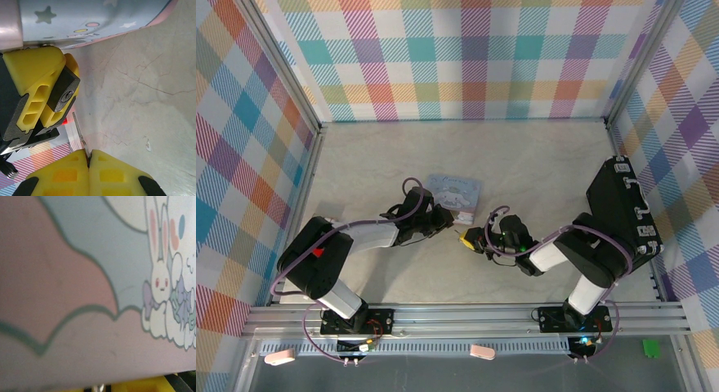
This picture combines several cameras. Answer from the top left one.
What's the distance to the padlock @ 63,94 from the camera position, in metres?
Around 0.113m.

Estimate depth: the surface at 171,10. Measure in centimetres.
Somewhere near 8.0cm.

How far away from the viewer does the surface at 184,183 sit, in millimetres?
Roughly 105mm.

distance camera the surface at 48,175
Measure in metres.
Maybe 0.064m.

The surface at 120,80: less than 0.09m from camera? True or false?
False.

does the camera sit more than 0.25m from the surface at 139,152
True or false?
False.

